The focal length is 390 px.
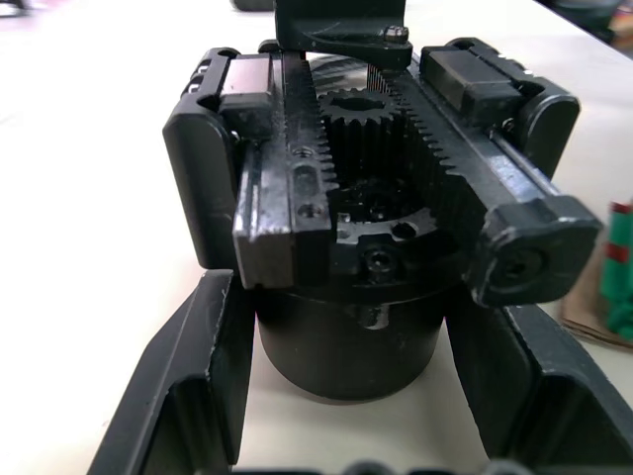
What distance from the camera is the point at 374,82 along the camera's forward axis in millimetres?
81

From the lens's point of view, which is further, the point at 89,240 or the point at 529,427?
the point at 89,240

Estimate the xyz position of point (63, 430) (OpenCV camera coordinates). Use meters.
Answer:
(-0.057, 0.044, 0.088)

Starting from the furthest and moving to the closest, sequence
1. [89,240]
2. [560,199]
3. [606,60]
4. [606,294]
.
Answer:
1. [606,60]
2. [89,240]
3. [606,294]
4. [560,199]

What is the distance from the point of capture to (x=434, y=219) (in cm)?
6.3

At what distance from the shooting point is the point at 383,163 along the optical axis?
7.4cm

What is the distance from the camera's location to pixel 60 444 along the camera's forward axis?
0.280 feet

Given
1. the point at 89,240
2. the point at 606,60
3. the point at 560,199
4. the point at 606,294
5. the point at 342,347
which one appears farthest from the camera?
the point at 606,60

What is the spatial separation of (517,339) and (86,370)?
100 mm

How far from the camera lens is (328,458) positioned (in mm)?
82

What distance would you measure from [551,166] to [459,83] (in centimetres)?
2.0

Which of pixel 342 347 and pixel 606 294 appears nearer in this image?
pixel 342 347

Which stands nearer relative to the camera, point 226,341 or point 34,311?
point 226,341

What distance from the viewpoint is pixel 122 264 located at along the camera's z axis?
0.424ft

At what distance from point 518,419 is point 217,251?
5.5cm

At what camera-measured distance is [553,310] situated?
0.107 m

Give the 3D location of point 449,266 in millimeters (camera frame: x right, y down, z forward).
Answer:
(21, 5, 62)

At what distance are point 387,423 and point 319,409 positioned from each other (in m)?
0.015

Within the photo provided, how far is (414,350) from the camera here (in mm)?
79

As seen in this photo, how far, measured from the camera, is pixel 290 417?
8.8 centimetres

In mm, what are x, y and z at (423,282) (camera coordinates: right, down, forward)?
(17, 7, 62)

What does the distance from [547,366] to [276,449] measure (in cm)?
5.7
